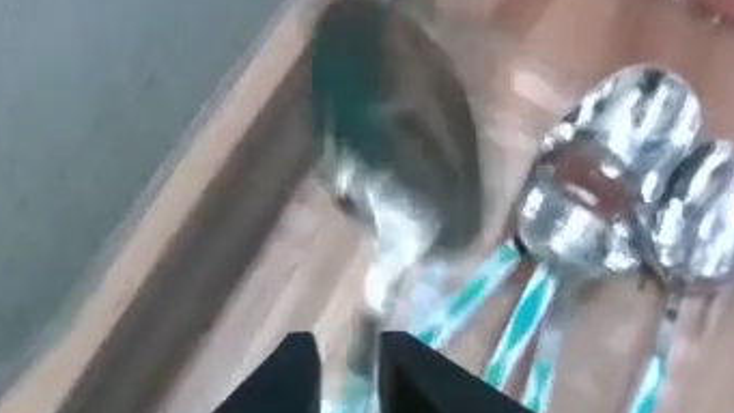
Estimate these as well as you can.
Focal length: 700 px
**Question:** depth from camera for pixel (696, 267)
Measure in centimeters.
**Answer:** 23.7 centimeters

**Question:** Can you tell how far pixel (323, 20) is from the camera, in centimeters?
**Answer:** 26.8 centimeters

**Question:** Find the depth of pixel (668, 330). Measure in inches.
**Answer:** 9.5 inches

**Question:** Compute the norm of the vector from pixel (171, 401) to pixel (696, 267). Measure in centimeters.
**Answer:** 17.7 centimeters

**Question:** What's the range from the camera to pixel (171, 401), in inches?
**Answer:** 8.9 inches

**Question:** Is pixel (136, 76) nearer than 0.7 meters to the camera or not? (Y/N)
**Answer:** N

